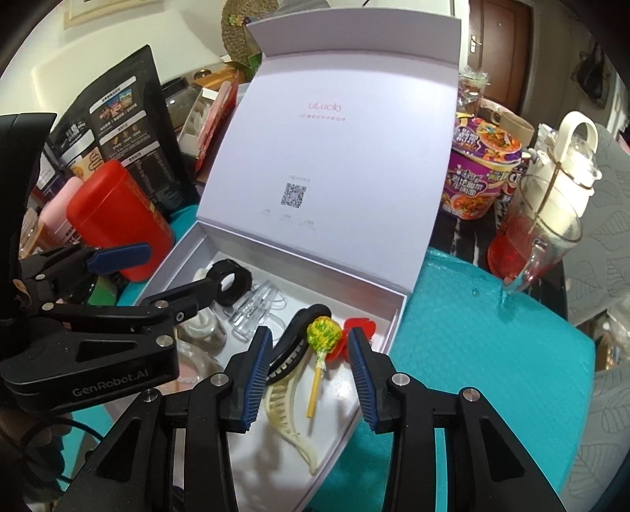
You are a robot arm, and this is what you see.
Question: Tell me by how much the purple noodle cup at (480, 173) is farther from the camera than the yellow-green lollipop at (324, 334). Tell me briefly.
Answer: 0.031 meters behind.

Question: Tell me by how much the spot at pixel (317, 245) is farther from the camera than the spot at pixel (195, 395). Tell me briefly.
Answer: 0.120 meters behind.

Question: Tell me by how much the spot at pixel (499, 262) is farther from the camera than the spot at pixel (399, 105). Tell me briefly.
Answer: 0.045 meters behind.

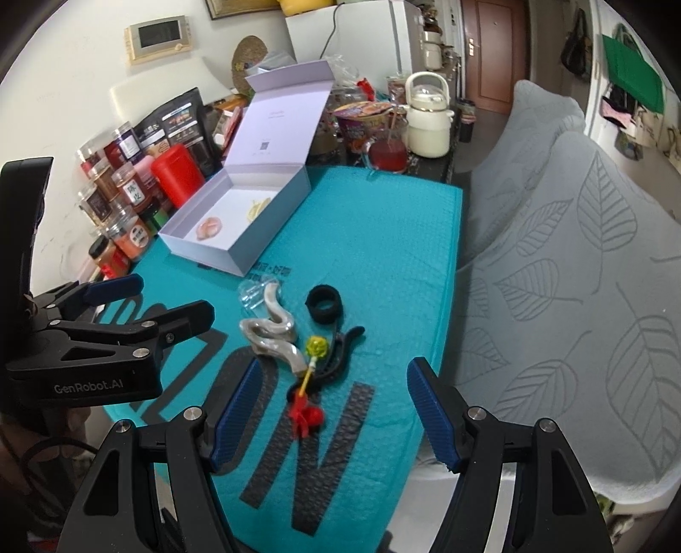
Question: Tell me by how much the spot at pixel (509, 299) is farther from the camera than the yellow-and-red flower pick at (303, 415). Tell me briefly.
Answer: 0.099 meters behind.

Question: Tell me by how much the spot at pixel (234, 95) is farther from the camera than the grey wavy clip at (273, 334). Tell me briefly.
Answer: 0.346 meters behind.

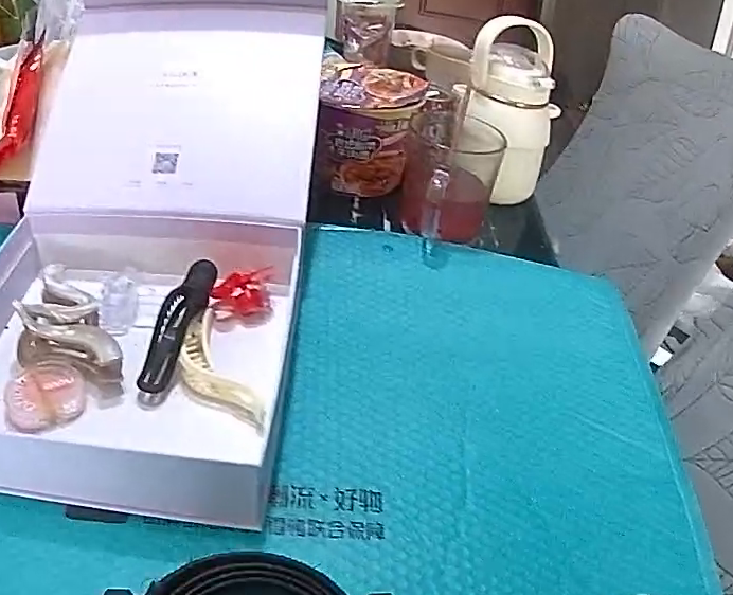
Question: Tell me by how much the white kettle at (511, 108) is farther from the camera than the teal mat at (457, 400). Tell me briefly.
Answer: 0.174 meters behind.

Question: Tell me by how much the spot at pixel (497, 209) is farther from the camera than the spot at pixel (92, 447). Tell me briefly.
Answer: 0.386 meters behind.

